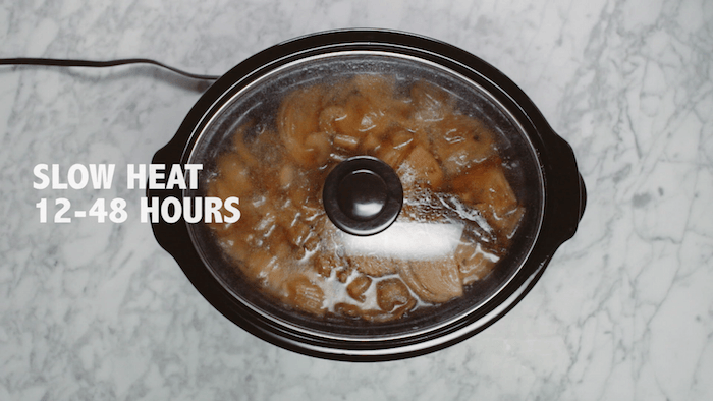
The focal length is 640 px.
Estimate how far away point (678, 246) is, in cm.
78.8
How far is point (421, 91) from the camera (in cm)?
59.5
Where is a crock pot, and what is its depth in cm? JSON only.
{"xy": [359, 179], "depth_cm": 57.6}
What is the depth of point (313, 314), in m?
0.610
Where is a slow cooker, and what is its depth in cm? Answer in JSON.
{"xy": [368, 194], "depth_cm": 57.9}
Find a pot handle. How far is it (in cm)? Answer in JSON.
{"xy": [563, 188], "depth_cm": 59.5}
